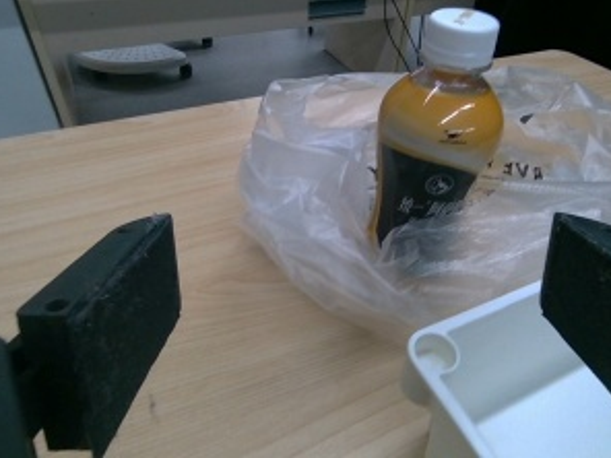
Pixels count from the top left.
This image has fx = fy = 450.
With the white cap at pixel x=461, y=29 as the fixed target, is the golden liquid moved down or up in the image?
up

Is the white cap at pixel x=461, y=29 too broad to fit between fingers with a 15 mm opening?
yes

Does the white cap at pixel x=461, y=29 need moving right or left to be centred horizontally in the frame?
left

